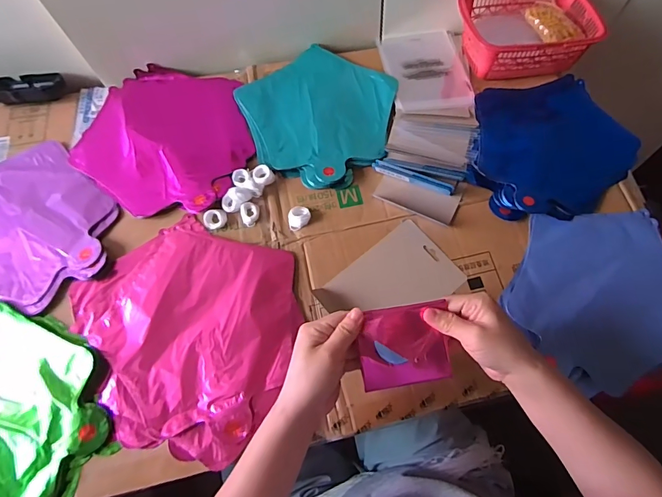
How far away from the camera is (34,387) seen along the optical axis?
0.495 meters

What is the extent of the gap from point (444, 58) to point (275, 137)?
1.064 ft

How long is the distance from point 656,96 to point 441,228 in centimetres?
112.7

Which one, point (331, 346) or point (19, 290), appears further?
point (19, 290)

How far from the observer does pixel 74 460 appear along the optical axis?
468mm

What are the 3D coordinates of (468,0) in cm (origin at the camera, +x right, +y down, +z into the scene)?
(22.1, -39.6, 62.2)

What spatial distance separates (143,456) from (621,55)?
1.542 metres

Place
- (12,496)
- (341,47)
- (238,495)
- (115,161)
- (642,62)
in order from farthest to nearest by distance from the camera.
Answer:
(642,62), (341,47), (115,161), (12,496), (238,495)

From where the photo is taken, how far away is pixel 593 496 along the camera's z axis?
1.206ft

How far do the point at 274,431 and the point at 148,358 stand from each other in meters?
0.208

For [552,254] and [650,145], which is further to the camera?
[650,145]

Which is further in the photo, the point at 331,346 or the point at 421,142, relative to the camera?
the point at 421,142

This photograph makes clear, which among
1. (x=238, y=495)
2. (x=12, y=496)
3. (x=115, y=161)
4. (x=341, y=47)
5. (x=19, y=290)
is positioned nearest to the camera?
(x=238, y=495)

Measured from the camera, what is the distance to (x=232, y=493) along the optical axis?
1.206 ft

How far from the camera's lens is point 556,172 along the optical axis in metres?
0.555

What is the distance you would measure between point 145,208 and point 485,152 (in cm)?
48.4

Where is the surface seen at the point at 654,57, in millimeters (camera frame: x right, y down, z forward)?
(957, -567, 1094)

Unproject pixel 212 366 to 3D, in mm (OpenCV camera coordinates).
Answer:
(-135, 136, 483)

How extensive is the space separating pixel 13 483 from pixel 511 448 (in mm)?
672

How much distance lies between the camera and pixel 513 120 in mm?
599

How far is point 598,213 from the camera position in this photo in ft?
1.759

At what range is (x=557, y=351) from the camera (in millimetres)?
464

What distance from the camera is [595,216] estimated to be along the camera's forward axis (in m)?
0.534
